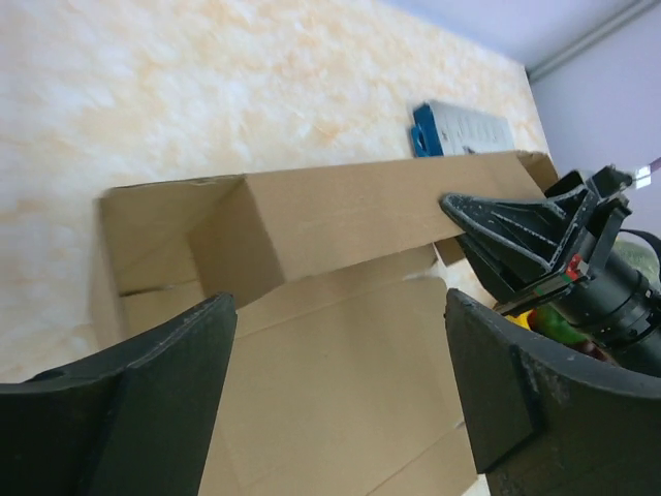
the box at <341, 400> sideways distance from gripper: 0.4 cm right
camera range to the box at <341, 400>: 39.5 cm
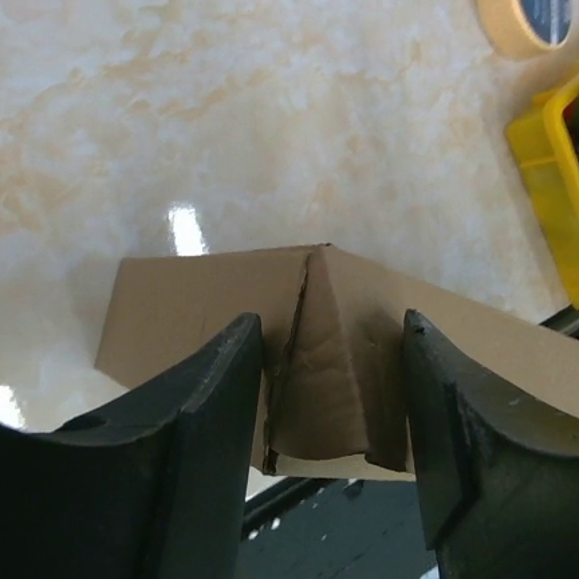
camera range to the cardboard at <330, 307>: 13.8 cm
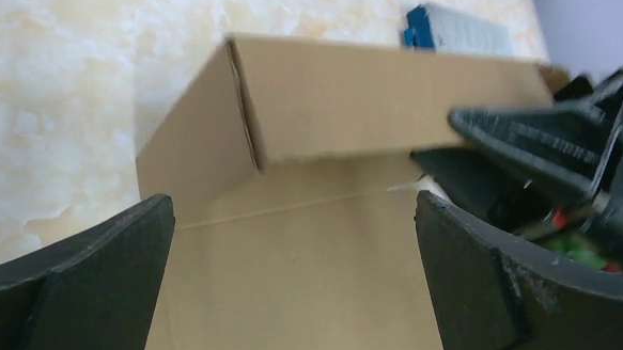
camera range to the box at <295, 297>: 36.1 cm
